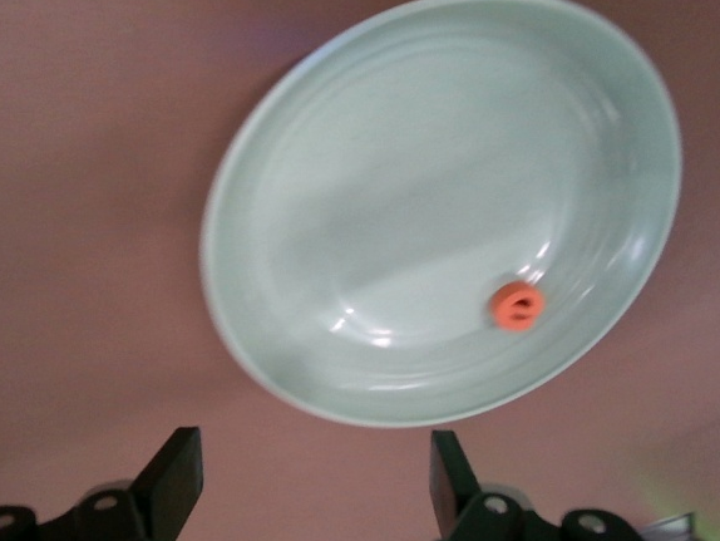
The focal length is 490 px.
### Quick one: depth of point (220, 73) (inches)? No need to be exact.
7 in

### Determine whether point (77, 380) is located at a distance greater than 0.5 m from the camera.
no

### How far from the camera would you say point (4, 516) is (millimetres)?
102 mm

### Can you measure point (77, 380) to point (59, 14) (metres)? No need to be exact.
0.17 m

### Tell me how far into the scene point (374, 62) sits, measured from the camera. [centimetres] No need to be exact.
17 cm

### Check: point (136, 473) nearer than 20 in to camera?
yes

